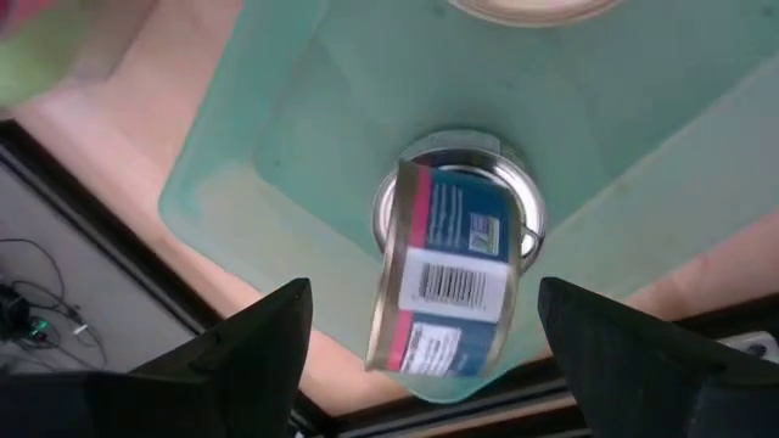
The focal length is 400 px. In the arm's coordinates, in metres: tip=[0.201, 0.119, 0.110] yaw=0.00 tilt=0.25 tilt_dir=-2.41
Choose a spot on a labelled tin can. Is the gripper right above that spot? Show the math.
Labelled tin can: at (453, 247)
Spot straight below the gripper: (443, 209)
Gap right in the picture ≈ 0.005 m
Gap up in the picture ≈ -0.011 m
Picture right, in the arm's axes = (cos(yaw), sin(yaw)) = (cos(0.00), sin(0.00)) = (1.000, 0.000)
Picture up, in the arm's axes = (-sin(yaw), cos(yaw)) = (0.000, 1.000)
Move = gap right · picture right + gap up · picture up = 0.005 · (1.000, 0.000) + (-0.011) · (0.000, 1.000) = (0.005, -0.011) m
Target = tip + move = (0.201, 0.119) + (0.005, -0.011) = (0.206, 0.108) m
Length of the move = √(0.005² + (-0.011)²) = 0.012 m
Lined up (within 0.02 m)? 0.012 < 0.02, so yes
